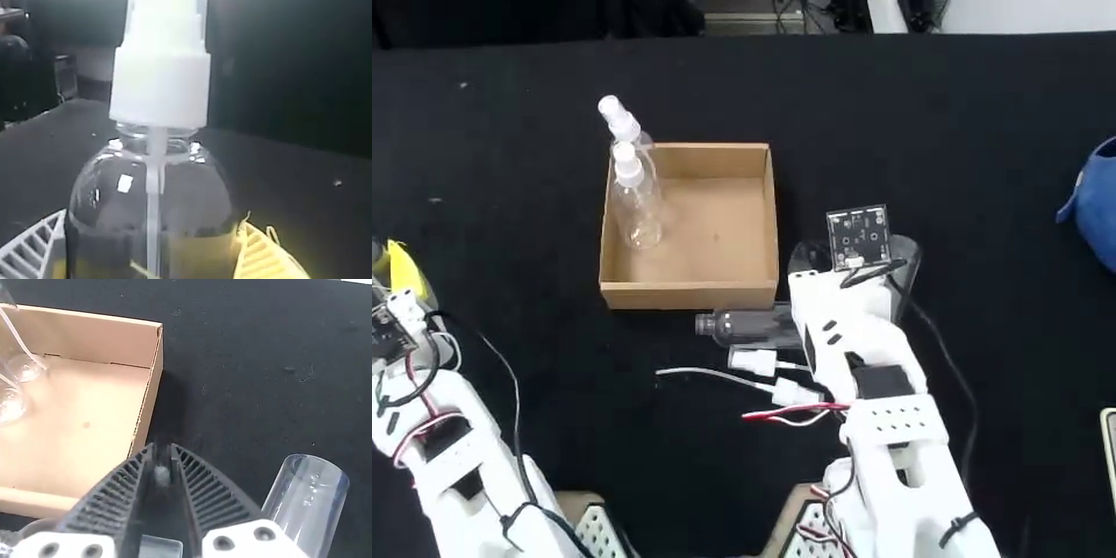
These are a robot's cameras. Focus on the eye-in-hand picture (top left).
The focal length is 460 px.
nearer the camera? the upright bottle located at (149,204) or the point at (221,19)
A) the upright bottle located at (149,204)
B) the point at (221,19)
A)
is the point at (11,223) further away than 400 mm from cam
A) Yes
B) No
B)
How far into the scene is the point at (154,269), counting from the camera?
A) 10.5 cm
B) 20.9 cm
A)
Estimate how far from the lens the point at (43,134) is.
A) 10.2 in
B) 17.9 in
B)
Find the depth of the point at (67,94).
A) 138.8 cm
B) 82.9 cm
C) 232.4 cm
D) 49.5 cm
C)
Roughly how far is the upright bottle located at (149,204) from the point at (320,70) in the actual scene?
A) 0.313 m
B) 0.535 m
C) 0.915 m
B)
